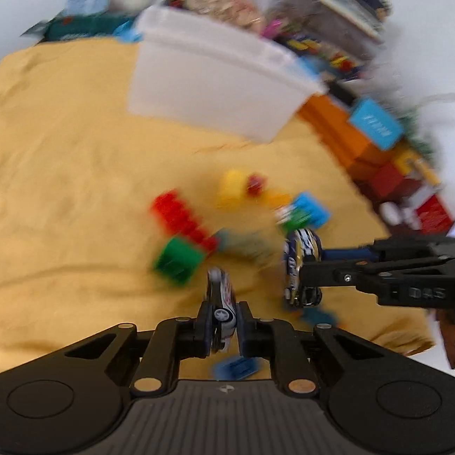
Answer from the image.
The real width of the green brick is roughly 31mm.
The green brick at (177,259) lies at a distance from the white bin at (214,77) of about 241mm.
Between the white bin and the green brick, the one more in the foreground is the green brick.
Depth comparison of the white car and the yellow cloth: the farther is the yellow cloth.
